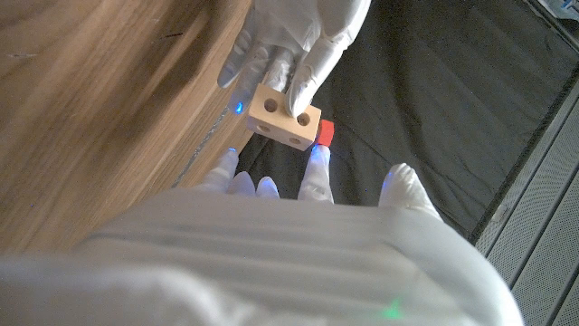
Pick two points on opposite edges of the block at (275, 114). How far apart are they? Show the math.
Physical size ~ 6.3 cm
Edges: (250, 104), (317, 133)
Size in pixels = sqrt((317 - 250)**2 + (133 - 104)**2) = 73 px
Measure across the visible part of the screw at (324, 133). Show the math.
Physical size ~ 2.3 cm
Edges: (322, 145), (328, 120)
Size in pixels = sqrt((328 - 322)**2 + (145 - 120)**2) = 26 px
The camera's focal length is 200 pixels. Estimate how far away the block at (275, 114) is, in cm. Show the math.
Distance from the camera = focal length * physical size / size in pixels = 200 * 6.3 / 73 = 17.3 cm
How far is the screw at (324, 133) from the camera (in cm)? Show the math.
Distance from the camera = focal length * physical size / size in pixels = 200 * 2.3 / 26 = 17.7 cm
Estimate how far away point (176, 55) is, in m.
0.230
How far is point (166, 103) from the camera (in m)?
0.258
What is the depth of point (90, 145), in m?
0.201
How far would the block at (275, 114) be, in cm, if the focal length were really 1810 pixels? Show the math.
Distance from the camera = focal length * physical size / size in pixels = 1810 * 6.3 / 73 = 156.2 cm
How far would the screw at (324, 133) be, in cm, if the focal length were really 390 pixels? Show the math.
Distance from the camera = focal length * physical size / size in pixels = 390 * 2.3 / 26 = 34.5 cm
